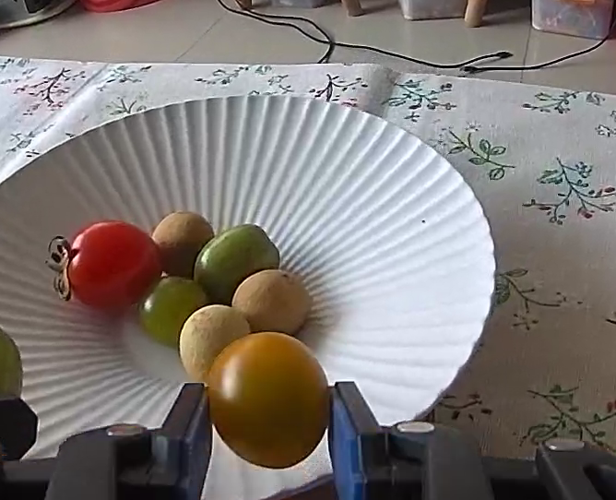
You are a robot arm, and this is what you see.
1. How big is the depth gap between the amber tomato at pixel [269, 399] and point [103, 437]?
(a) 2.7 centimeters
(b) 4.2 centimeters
b
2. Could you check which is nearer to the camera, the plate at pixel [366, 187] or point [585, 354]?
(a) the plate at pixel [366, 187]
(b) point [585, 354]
b
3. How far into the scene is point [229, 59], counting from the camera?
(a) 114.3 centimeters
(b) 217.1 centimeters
a
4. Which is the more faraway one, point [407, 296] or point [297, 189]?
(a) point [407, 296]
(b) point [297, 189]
b
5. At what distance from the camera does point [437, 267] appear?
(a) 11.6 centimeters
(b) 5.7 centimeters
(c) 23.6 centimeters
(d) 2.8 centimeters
c
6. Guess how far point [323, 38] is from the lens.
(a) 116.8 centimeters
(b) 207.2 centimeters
a
